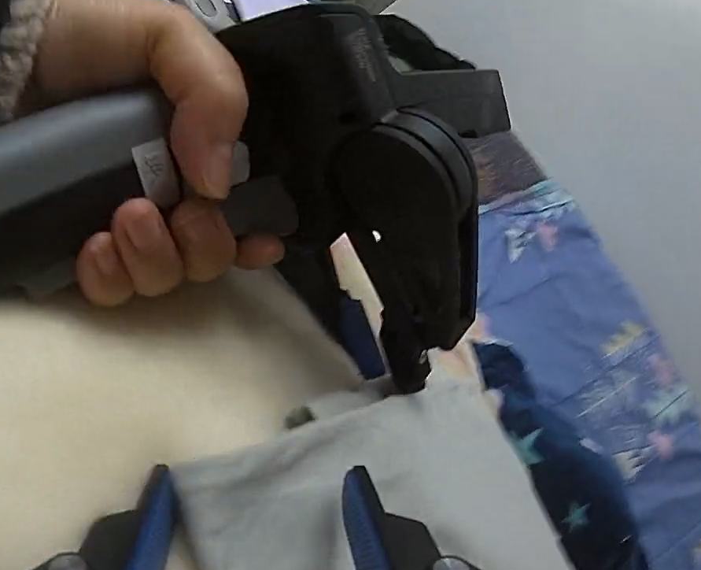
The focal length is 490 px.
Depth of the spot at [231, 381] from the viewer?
15.3 cm
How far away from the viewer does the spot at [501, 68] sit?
144.2 cm
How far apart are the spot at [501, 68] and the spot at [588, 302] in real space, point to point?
83.7 cm
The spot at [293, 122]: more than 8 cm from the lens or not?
yes
